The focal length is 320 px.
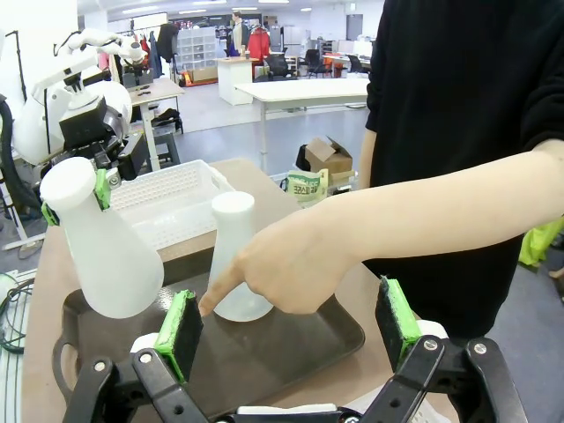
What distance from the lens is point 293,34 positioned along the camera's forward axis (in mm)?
5666

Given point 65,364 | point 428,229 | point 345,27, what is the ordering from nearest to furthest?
point 428,229
point 65,364
point 345,27

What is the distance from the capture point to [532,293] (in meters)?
1.497

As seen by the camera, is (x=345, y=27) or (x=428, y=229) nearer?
(x=428, y=229)

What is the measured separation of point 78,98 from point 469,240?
424 mm

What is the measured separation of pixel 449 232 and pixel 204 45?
22.302 feet

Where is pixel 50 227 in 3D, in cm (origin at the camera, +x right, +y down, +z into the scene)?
(-56.8, 2.2, 63.8)

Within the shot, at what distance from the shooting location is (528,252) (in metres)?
1.684

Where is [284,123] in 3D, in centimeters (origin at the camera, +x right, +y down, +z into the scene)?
(2.4, -128.9, 421.8)

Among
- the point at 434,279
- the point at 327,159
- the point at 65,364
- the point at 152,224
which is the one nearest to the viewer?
the point at 65,364

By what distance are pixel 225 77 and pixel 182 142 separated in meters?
2.426

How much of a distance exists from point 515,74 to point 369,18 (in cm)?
628.7

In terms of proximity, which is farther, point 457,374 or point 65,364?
point 65,364

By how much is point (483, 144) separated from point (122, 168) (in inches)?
15.49

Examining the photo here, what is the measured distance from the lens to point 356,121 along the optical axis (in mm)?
4367

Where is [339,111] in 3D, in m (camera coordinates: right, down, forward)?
(0.903, -1.691, 4.800)

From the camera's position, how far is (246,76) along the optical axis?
551.3 cm

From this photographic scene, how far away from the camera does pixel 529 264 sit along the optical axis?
1.710 metres

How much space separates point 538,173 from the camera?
21.4 centimetres

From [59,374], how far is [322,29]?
675.0cm

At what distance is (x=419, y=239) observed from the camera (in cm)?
22.9

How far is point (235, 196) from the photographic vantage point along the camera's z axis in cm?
37.0

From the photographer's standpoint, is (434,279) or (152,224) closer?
(434,279)
